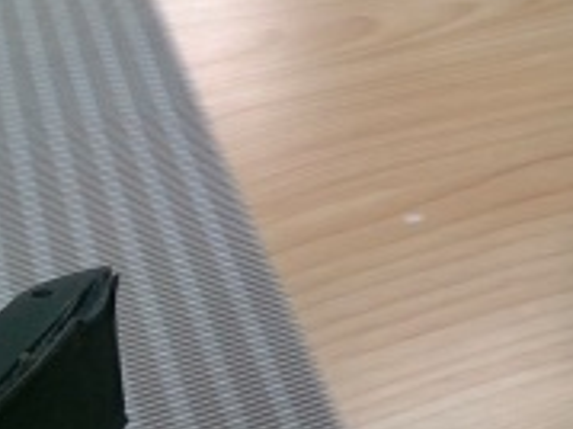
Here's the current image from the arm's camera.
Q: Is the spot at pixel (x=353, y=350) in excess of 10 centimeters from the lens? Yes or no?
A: yes
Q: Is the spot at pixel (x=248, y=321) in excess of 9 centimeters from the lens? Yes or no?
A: yes
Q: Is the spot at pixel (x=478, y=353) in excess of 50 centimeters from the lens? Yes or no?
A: no
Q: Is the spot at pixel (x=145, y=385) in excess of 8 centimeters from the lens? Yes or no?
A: yes
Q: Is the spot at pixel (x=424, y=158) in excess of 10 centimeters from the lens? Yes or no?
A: yes
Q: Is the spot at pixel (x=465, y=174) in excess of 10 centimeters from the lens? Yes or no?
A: yes
